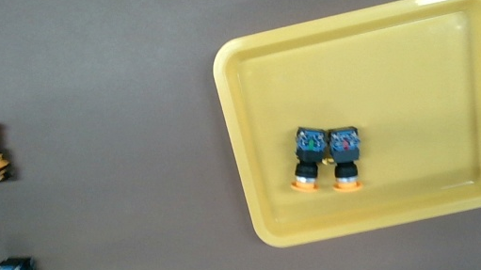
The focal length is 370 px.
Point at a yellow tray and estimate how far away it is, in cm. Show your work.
Position in the image: (408, 71)
Opposite edges: (351, 12), (399, 223)
Apparent size = √((399 - 351)² + (223 - 12)²) = 216 px
Actual size ≈ 26.5 cm
Depth = focal length × actual size / apparent size = 370 × 26.5 / 216 = 45.4 cm
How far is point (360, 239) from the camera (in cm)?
51.0
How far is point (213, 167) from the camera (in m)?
0.481
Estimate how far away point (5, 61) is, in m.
0.442
